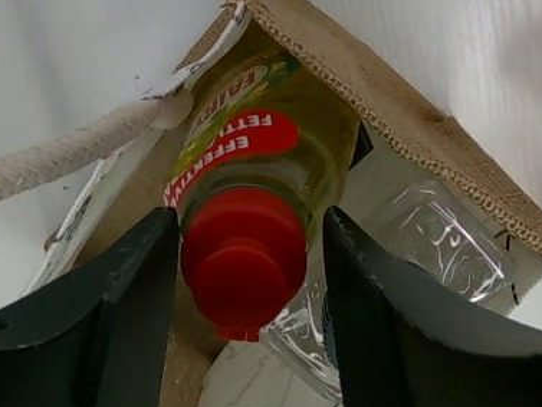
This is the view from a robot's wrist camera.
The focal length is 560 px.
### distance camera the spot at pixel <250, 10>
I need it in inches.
about 5.7 inches

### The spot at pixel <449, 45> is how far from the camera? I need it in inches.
about 11.7 inches

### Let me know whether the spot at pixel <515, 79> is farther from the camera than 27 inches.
nope

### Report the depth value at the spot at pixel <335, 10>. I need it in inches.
about 11.5 inches

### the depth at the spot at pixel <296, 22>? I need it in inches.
about 7.6 inches

